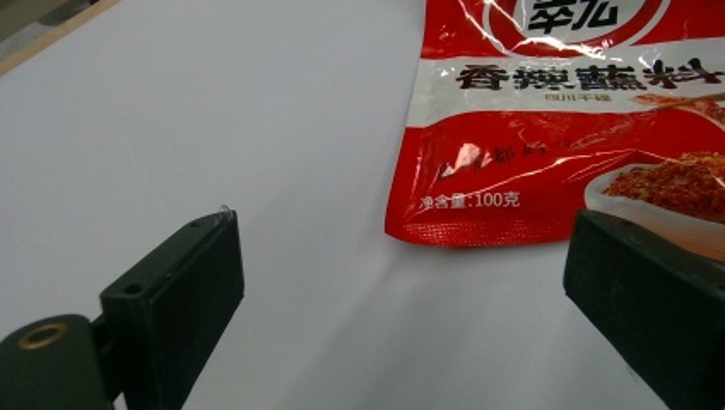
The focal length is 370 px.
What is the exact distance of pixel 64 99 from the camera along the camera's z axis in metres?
0.27

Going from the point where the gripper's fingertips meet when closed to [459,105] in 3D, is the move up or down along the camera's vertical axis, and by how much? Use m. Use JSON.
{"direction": "up", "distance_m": 0.055}

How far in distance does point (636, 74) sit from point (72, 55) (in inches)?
15.38

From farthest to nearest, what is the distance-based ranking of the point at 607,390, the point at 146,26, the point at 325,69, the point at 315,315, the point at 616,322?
1. the point at 146,26
2. the point at 325,69
3. the point at 315,315
4. the point at 607,390
5. the point at 616,322

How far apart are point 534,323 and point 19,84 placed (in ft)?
1.28

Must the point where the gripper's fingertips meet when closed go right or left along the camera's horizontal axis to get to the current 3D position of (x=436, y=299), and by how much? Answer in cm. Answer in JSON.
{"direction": "right", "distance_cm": 1.9}

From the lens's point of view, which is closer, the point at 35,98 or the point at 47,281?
the point at 47,281

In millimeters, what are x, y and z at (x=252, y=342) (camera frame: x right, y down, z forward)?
(-44, 55, 147)

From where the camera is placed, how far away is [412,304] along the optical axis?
0.14 m

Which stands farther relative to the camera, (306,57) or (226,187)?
(306,57)

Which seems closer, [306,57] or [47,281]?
[47,281]

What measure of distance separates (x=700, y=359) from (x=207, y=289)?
0.09m

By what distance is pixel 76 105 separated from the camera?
0.854 ft

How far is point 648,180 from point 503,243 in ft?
0.17

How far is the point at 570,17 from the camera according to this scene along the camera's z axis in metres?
0.20

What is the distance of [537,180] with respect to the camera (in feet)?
0.45

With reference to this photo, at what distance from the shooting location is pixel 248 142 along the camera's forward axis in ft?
0.68

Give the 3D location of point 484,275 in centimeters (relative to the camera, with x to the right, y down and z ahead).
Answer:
(4.7, 2.7, 14.4)

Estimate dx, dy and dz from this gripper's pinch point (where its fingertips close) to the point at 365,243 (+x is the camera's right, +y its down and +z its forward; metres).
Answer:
(-0.009, 0.009, 0.047)

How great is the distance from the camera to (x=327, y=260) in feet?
0.53

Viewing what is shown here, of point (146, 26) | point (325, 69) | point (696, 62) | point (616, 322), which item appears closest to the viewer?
point (616, 322)

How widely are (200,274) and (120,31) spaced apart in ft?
1.07

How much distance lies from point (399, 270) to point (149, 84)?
22.4 centimetres

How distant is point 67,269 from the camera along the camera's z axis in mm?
184

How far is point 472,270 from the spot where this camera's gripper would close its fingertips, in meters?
0.05

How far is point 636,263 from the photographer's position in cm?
7.2

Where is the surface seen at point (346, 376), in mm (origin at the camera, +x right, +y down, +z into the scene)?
(-6, 62, 134)
